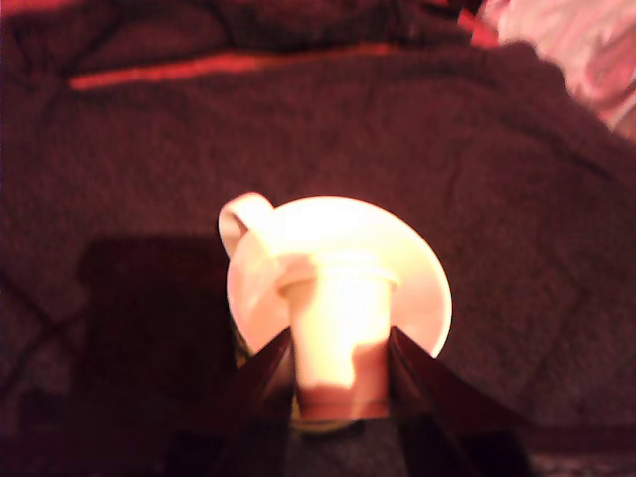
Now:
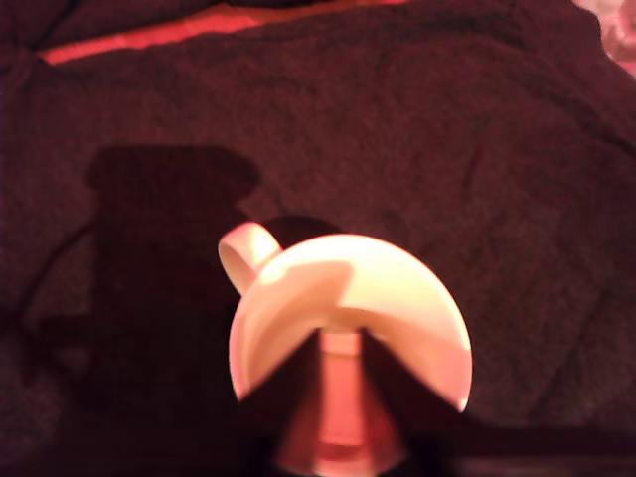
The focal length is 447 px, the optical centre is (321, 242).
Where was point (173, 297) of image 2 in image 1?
[172, 280]
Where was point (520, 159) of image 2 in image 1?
[497, 176]
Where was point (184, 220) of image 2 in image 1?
[186, 216]
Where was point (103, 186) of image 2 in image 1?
[114, 186]
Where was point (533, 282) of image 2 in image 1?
[514, 278]
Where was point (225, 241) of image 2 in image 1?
[225, 209]
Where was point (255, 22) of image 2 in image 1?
[258, 65]
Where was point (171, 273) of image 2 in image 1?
[172, 260]
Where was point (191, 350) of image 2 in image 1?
[187, 326]
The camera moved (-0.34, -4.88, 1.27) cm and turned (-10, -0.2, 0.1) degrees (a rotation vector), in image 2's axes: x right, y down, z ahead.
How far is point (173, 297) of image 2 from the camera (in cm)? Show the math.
Same point in image 1: (172, 280)
Lens distortion: small
Corrected for the turn = (172, 280) rotated by (10, 0.2, -0.1) degrees = (174, 202)
Shift in y = 202 - 297 = -95 px
Pixels from centre = 202 - 242 = -40 px
Depth = (focal length * move down - pixels from centre * move ahead) / shift = (447 * (-4.88) - (-40) * 1.27) / (-95) = (-2181.36 - (-50.8)) / (-95) = -2130.56 / (-95) = 22.4 cm
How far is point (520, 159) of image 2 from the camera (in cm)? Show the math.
Same point in image 1: (497, 176)
Lens distortion: small
Corrected for the turn = (497, 176) rotated by (10, 0.2, -0.1) degrees = (506, 93)
Shift in y = 93 - 159 = -66 px
Pixels from centre = 93 - 242 = -149 px
Depth = (focal length * move down - pixels from centre * move ahead) / shift = (447 * (-4.88) - (-149) * 1.27) / (-66) = (-2181.36 - (-189.23)) / (-66) = -1992.13 / (-66) = 30.2 cm
